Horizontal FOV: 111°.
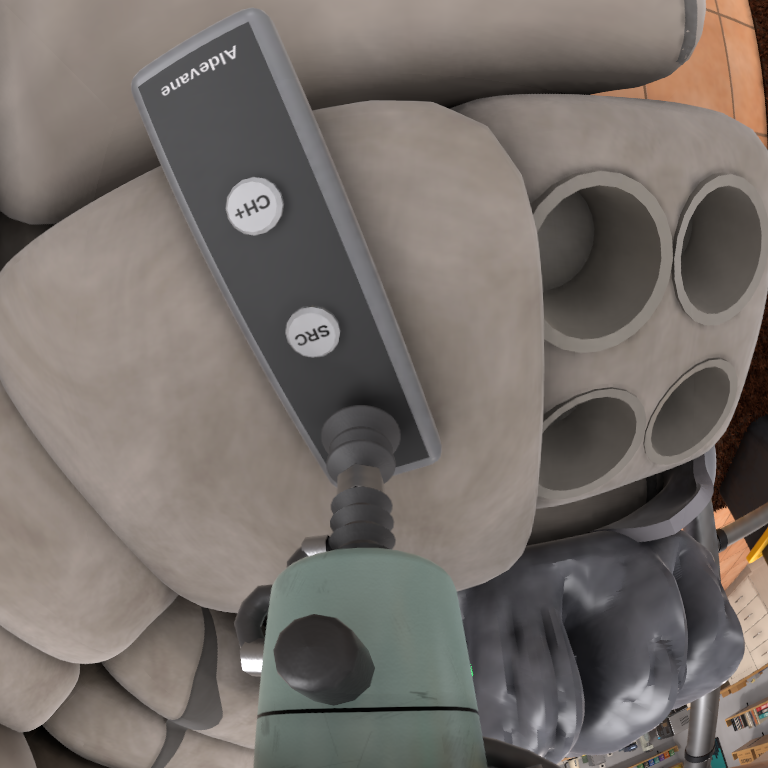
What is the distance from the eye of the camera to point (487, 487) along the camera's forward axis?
0.18m

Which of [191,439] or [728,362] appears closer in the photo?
[191,439]

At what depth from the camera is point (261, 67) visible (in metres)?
0.07

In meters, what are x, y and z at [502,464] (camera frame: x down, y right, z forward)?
(0.037, 0.054, 0.172)

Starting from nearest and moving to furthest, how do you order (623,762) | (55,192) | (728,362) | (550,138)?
(550,138) < (55,192) < (728,362) < (623,762)

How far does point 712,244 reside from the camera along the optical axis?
0.20 meters

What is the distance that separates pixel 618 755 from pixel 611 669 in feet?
22.92

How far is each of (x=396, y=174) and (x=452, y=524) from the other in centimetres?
16.2

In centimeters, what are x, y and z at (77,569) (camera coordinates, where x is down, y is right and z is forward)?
(11.4, -18.8, 17.2)

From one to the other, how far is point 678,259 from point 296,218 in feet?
0.63

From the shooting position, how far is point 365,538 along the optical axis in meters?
0.09

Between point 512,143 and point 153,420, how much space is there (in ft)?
0.64

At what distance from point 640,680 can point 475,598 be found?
0.503ft

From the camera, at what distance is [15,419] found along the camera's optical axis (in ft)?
0.47

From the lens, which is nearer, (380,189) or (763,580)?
(380,189)

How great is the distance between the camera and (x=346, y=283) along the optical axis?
4.23 inches

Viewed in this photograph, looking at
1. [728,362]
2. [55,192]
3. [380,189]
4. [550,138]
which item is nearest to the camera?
[380,189]

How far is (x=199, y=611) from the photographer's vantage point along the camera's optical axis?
320 millimetres

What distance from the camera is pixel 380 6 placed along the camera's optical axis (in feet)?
0.42

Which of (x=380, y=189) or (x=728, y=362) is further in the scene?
(x=728, y=362)

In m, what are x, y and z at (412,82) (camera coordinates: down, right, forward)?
(-0.160, 0.015, 0.167)

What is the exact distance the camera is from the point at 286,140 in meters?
0.09
